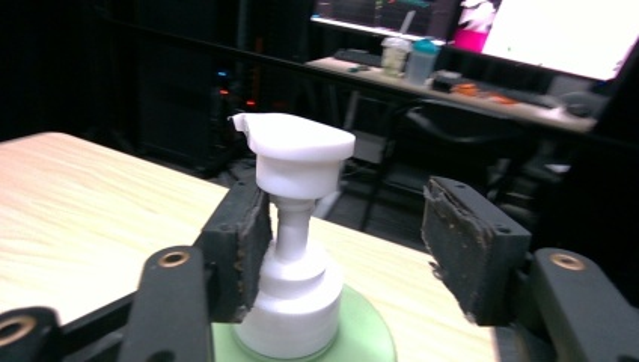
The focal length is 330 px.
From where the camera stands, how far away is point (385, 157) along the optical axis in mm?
1245

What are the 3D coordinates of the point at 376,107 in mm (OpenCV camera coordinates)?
(355, -452, 2038)

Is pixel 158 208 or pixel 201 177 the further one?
pixel 201 177

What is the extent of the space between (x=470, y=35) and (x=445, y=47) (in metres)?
0.107

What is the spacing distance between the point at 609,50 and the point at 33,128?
2.251 meters

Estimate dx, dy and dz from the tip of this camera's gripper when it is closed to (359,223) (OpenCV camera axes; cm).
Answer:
(20.1, 21.7, 158.2)

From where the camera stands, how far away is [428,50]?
1.103 meters

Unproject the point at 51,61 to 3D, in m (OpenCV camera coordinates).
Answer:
(-1.102, -0.494, 1.343)

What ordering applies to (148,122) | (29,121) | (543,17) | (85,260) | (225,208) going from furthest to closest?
(148,122), (29,121), (543,17), (85,260), (225,208)

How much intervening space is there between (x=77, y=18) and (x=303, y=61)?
915 mm

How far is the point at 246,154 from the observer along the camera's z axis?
2.119 meters

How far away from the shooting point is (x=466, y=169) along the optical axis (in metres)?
1.290

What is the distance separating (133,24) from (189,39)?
0.264 metres

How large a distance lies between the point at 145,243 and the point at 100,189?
0.160 metres

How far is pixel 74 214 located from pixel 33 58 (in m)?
1.267

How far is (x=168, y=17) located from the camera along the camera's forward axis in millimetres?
1459

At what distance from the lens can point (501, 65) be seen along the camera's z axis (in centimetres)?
154.3

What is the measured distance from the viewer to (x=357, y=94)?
5.246 ft

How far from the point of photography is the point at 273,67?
1.089m

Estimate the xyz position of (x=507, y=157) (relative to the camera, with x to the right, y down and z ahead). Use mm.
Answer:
(617, -75, 1068)

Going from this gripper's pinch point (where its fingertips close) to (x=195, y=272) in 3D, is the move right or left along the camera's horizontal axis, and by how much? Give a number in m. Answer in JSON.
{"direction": "left", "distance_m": 0.031}

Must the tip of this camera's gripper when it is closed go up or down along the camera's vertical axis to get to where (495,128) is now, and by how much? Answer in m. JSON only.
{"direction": "up", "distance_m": 0.179}

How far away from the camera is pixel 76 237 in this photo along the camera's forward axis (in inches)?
15.66

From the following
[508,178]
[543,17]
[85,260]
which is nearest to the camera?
[85,260]

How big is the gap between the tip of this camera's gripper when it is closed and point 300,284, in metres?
0.033

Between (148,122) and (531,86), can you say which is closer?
(531,86)
